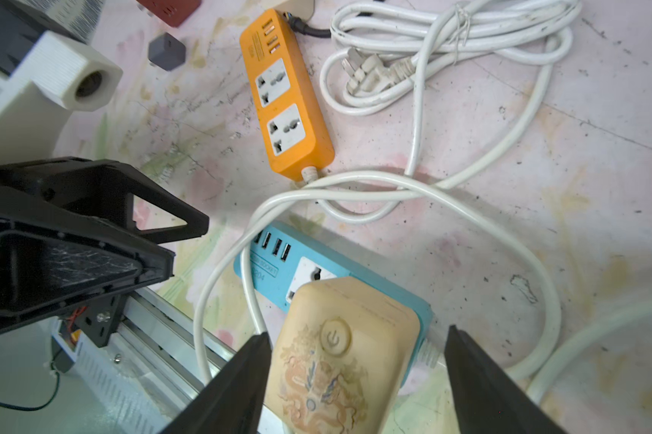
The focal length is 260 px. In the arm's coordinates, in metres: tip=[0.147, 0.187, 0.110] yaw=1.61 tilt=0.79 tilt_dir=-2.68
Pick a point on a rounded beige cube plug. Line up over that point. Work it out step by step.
Rounded beige cube plug: pixel (337, 357)
Spot straight below the gripper: (366, 340)
Offset right in the image ≈ -0.013 m
Offset up in the image ≈ -0.007 m
Image right, in the arm's axes = (cos(yaw), sin(yaw)) = (cos(1.61), sin(1.61)) = (-0.039, 0.999)
Image up, in the arm's axes = (-sin(yaw), cos(yaw)) = (-0.999, -0.039)
Move = offset right × image right + offset up × image up = -0.013 × (-0.039, 0.999) + (-0.007) × (-0.999, -0.039) = (0.007, -0.013) m
New position = tip + move = (0.147, 0.187) + (0.007, -0.013) = (0.154, 0.174) m
Distance to move = √(0.007² + (-0.013)²) = 0.015 m
Lined up already (within 0.02 m)? 0.015 < 0.02, so yes
